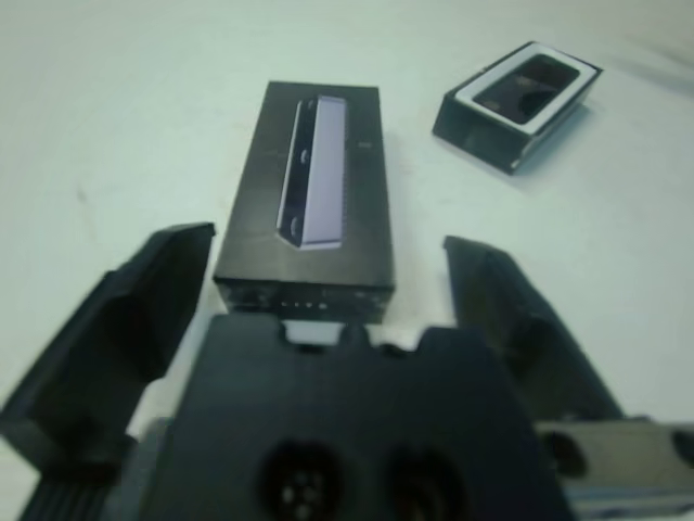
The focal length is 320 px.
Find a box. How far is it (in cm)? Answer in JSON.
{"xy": [307, 254], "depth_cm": 9.6}
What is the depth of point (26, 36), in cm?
23.5
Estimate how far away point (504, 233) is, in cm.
13.7
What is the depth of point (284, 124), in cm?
13.3
